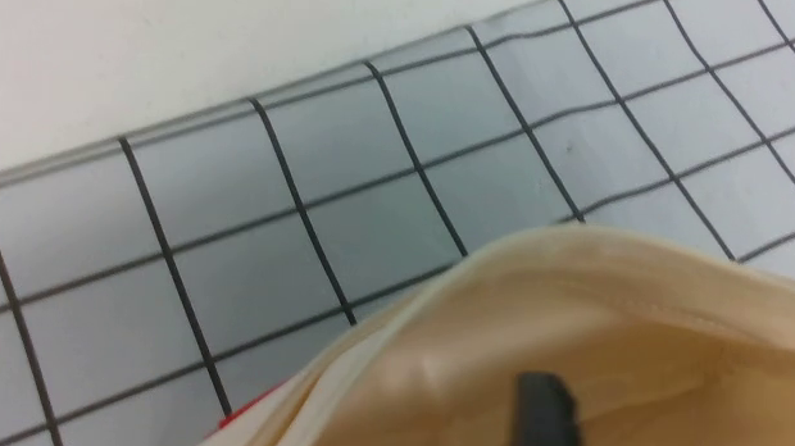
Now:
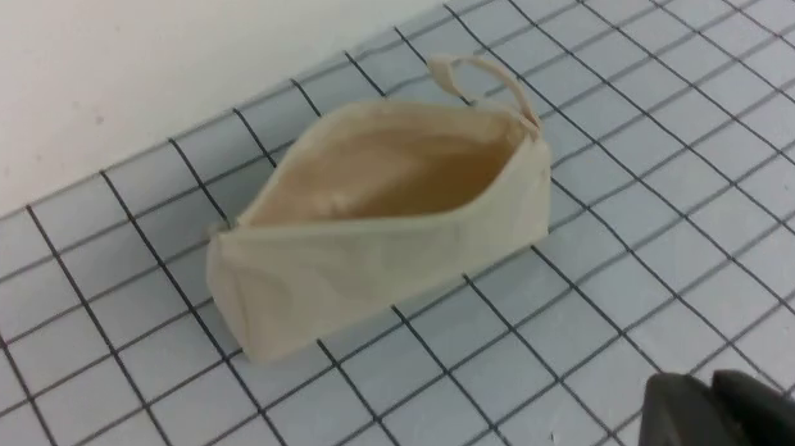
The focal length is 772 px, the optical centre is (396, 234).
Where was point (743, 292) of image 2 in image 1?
out of view
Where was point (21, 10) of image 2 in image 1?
out of view
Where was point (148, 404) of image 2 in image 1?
out of view
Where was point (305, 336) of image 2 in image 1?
out of view
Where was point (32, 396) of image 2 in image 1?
out of view
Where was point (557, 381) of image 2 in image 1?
out of view
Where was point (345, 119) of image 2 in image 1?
[516, 261]
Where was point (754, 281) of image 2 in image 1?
out of view
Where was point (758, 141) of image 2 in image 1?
out of view
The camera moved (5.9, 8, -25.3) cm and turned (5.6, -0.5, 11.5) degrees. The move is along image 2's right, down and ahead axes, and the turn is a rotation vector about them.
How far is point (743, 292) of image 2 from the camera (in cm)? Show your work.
In image 1: out of view, so can't triangulate
Depth ≈ 47.7 cm
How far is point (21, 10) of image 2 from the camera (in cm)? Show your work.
In image 1: out of view, so can't triangulate
Depth ≈ 41.4 cm
